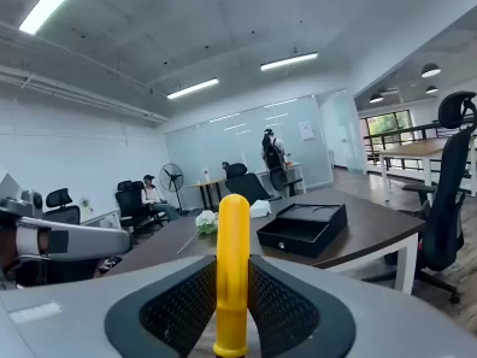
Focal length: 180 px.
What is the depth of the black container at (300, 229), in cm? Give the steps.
True span: about 29.1 cm
Opposite edges: (260, 229), (339, 231)
Span in the image = sqrt((339 - 260)^2 + (231 - 229)^2) = 79 px
Distance = focal length * true span / span in the image = 180 * 29.1 / 79 = 66.3 cm
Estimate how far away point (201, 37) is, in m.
3.22
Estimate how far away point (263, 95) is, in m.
4.56
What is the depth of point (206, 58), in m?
3.90
